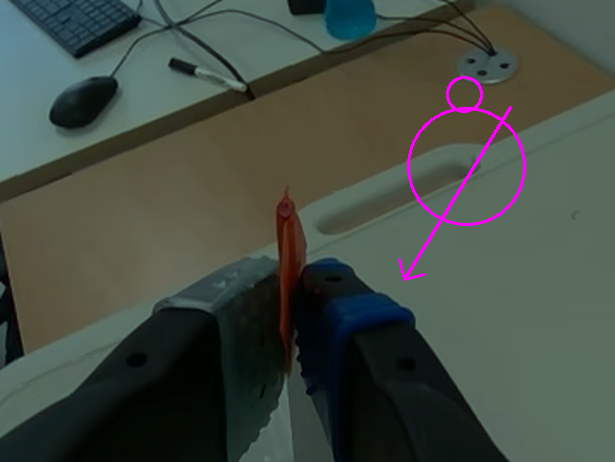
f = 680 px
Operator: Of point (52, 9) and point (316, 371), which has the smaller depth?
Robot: point (316, 371)
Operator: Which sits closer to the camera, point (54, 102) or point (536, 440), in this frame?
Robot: point (536, 440)
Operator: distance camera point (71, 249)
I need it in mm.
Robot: 736
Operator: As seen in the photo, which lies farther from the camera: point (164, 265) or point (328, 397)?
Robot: point (164, 265)
